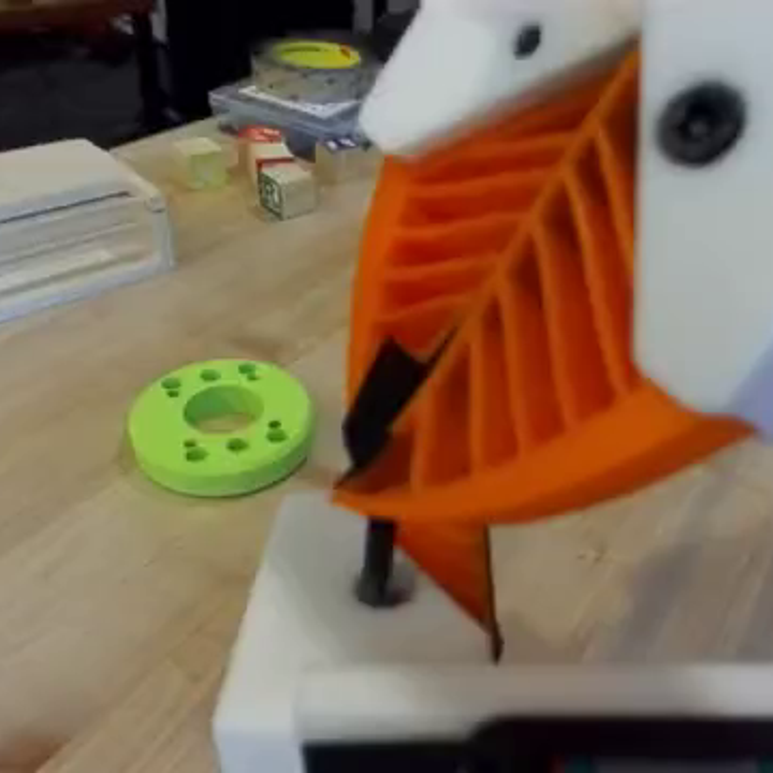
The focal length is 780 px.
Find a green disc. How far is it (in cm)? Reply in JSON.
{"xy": [222, 417], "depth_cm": 40.9}
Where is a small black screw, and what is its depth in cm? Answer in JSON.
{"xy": [703, 114], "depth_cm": 10.6}
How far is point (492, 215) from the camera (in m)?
0.152
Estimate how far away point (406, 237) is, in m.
0.152
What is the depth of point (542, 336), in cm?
13.5
